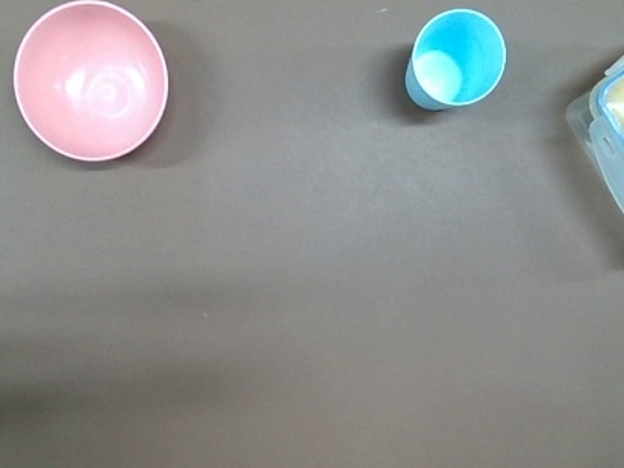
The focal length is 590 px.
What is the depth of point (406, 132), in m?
0.56
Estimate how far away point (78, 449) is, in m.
0.60
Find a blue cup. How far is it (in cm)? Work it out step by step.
Pixel: (456, 65)
Endpoints: (455, 9), (455, 106)
Span in pixels = 106 - 9 = 97 px
Physical span ~ 8.3 cm
Distance from the camera = focal length * physical span / span in pixels = 590 * 8.3 / 97 = 50.5 cm
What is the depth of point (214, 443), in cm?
60.1
